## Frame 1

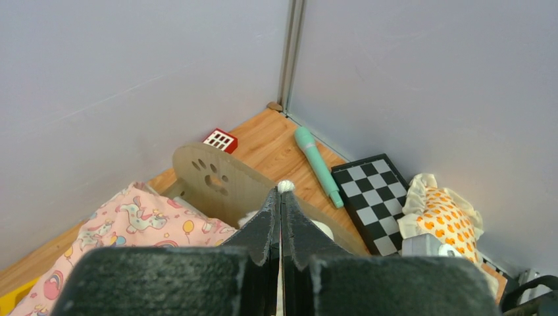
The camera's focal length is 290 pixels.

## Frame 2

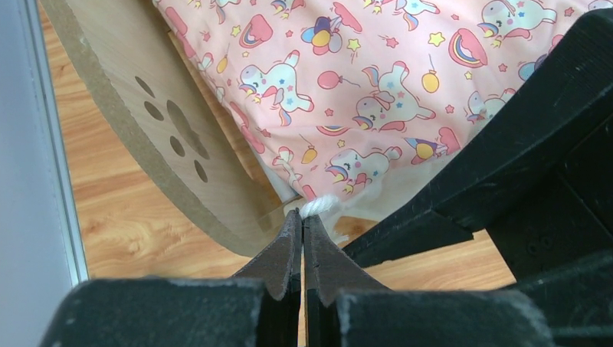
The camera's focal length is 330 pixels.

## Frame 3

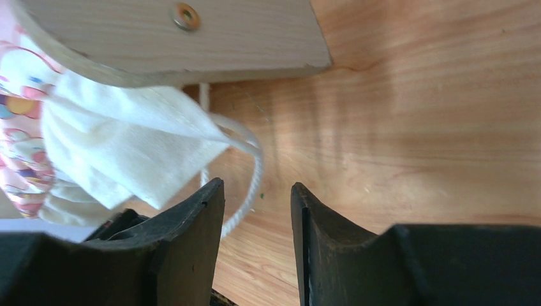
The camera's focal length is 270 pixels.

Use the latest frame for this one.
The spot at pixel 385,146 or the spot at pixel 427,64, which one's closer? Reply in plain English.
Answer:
That's the spot at pixel 427,64.
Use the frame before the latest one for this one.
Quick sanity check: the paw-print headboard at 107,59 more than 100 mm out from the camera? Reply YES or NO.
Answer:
YES.
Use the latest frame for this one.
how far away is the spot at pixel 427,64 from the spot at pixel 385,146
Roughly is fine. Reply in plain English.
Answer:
roughly 49 mm
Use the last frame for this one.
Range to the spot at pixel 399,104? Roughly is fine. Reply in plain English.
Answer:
I'd estimate 152 mm.
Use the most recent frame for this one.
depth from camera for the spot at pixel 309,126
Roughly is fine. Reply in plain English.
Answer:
Its depth is about 199 mm.
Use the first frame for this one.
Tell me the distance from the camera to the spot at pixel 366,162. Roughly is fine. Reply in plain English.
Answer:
It's roughly 699 mm from the lens.
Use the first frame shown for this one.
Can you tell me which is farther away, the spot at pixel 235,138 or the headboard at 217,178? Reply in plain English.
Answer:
It would be the spot at pixel 235,138.
